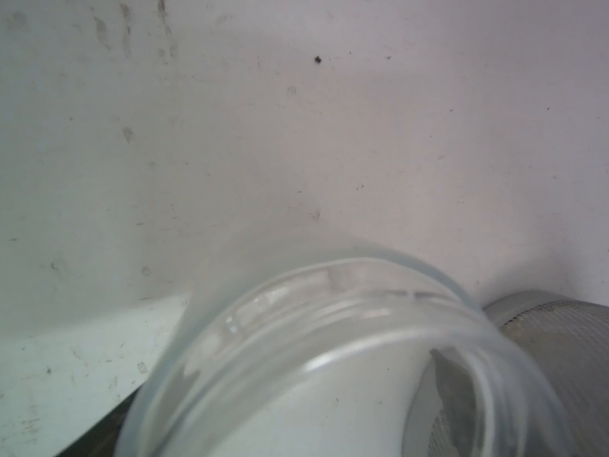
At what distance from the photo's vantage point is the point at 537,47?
0.156m

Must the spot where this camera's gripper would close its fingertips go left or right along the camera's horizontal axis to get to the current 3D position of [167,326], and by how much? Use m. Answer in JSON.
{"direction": "left", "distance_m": 0.071}

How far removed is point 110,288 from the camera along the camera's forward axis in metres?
0.122

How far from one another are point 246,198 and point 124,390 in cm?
10.5

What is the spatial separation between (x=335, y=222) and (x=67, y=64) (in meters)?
0.134

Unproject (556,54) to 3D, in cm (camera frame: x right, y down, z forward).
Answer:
(16.5, -10.6, 15.9)

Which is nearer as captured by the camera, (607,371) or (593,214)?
(607,371)

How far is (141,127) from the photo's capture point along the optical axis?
0.117m

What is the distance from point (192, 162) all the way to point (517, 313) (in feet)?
0.667

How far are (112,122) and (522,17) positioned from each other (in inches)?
9.23

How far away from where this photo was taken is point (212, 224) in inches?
5.04

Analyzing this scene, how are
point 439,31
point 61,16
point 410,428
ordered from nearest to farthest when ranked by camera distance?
point 61,16
point 439,31
point 410,428

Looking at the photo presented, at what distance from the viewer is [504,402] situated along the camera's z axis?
12.8 cm

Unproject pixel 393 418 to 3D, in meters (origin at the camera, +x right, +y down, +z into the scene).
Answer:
(0.058, 0.115, 0.165)

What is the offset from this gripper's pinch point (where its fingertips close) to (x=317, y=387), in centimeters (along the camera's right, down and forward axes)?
(0.4, 3.8, 5.5)

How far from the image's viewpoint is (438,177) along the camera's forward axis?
15.1 centimetres

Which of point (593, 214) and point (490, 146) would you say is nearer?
point (490, 146)

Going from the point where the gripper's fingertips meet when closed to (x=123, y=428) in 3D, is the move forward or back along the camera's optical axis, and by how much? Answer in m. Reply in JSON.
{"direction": "back", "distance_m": 0.029}

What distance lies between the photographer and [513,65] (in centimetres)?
15.3

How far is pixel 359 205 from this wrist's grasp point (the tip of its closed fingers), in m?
0.082

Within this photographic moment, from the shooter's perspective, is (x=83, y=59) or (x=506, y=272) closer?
(x=83, y=59)

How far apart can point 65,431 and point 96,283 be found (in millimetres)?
68

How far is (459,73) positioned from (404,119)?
4.4cm

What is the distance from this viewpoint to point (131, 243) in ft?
0.400

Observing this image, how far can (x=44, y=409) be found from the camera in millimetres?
122

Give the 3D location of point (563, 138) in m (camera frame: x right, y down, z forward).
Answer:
(0.178, -0.058, 0.168)

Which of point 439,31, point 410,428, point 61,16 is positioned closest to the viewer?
point 61,16
